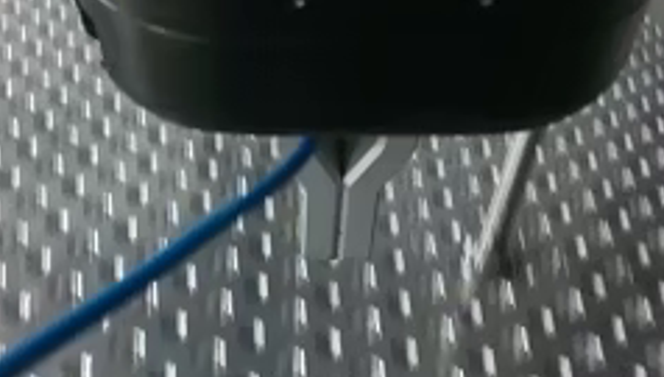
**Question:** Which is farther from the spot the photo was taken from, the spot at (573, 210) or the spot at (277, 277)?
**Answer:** spot at (573, 210)

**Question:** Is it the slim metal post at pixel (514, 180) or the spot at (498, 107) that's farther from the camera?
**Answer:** slim metal post at pixel (514, 180)

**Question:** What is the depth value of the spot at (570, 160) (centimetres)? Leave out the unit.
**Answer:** 32.6

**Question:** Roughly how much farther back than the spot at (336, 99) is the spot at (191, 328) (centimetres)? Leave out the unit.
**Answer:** 12.7

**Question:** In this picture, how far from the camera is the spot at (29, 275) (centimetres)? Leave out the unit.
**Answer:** 22.2

